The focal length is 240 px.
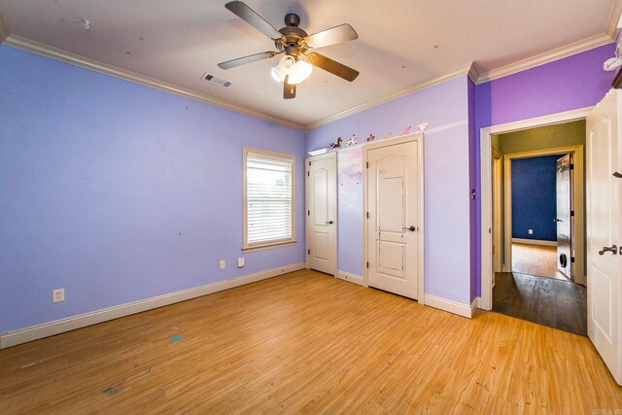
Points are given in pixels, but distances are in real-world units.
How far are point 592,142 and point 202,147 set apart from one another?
4288mm

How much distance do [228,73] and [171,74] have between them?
0.71 m

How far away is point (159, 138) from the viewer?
9.95ft

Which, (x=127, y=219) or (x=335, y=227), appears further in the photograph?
(x=335, y=227)

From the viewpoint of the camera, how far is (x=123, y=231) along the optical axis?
275 centimetres

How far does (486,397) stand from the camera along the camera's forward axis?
1.59m

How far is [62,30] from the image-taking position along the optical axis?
6.86 feet

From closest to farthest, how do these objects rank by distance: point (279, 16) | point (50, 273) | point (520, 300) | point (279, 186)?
point (279, 16) → point (50, 273) → point (520, 300) → point (279, 186)

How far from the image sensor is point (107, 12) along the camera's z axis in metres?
1.90

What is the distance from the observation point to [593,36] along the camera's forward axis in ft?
7.07

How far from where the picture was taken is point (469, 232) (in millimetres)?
2701

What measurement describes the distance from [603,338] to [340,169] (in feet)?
10.9

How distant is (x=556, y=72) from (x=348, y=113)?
2.44m

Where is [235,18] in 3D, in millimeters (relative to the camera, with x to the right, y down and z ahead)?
(-626, -1568, 1965)

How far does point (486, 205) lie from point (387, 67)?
78.9 inches

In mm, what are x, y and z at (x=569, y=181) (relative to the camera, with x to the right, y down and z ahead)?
(4264, -434, 3904)

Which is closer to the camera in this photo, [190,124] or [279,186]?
[190,124]

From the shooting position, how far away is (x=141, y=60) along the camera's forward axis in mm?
2537

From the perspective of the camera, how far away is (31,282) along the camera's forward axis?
227 cm

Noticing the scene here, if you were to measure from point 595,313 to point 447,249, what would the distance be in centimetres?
122

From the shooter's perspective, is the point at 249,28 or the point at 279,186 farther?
the point at 279,186

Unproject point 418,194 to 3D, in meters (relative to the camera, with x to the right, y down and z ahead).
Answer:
(1.41, -0.17, 3.10)

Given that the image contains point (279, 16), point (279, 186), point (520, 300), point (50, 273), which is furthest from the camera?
point (279, 186)
